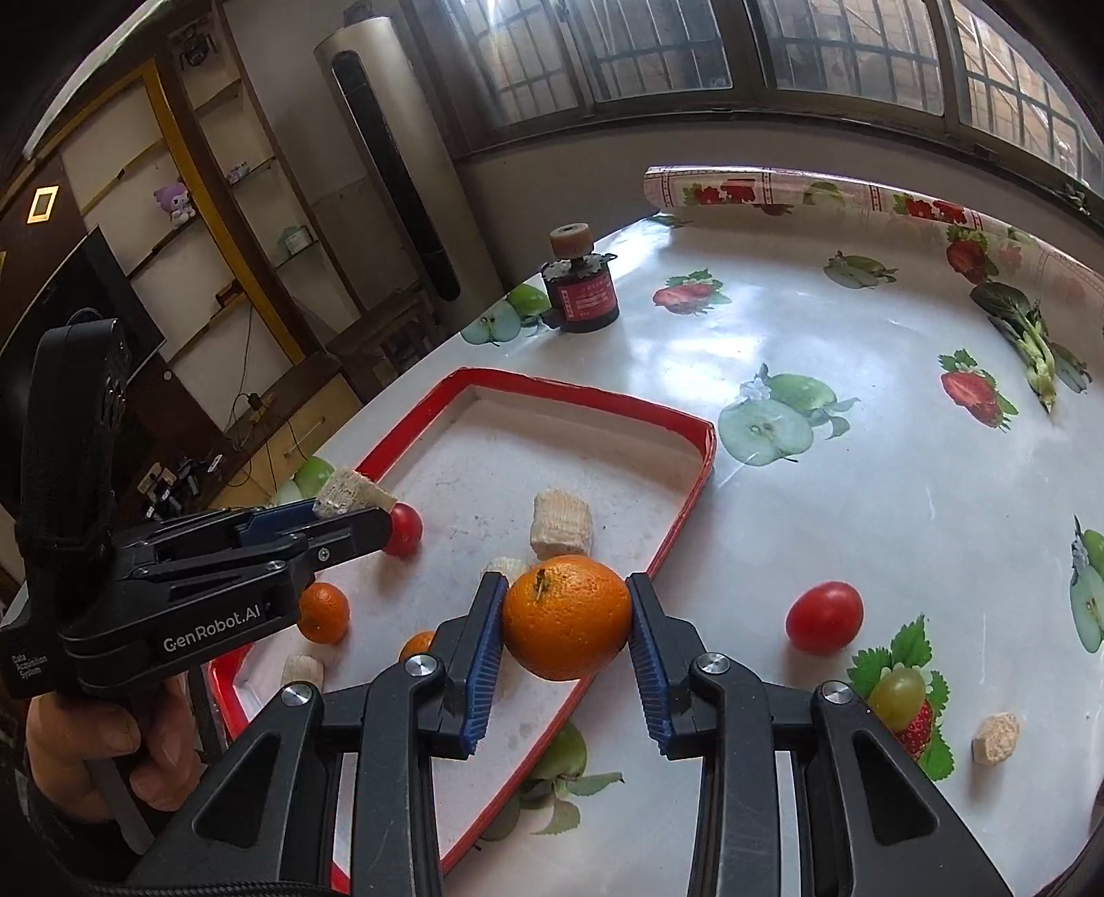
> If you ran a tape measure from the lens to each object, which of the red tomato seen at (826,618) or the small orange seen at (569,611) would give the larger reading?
The red tomato.
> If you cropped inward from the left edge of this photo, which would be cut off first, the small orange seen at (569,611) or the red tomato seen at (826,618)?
The small orange.
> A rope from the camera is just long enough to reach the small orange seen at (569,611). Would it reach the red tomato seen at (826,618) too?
No.
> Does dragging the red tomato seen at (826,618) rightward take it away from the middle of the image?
Yes.
